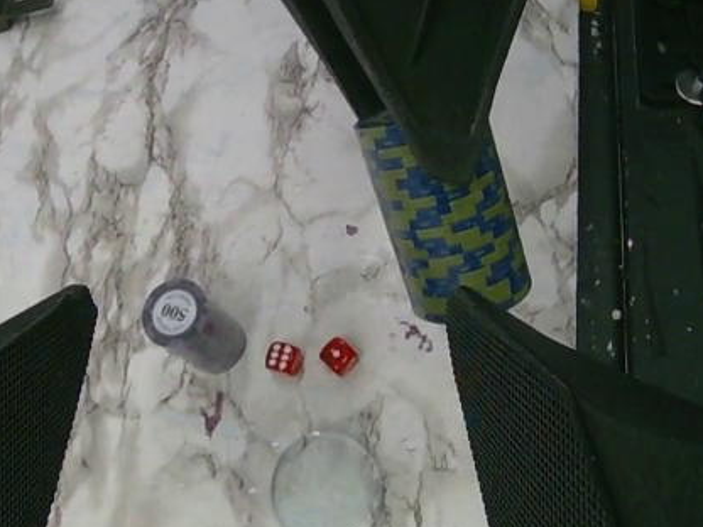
Query: Give the depth of the spot at 343,391 relative to the camera.
Result: 40.4 cm
Query: what depth is the spot at 70,396 at
Result: 13.4 cm
Query: I'm trying to tell which is farther from the camera, the spot at 320,43 or the spot at 453,120.
Result: The spot at 320,43
Query: Is the spot at 590,195 less than 32 cm away from where the picture was taken?
Result: No
Query: Are the camera and the spot at 308,284 separated by more than 30 cm?
Result: Yes
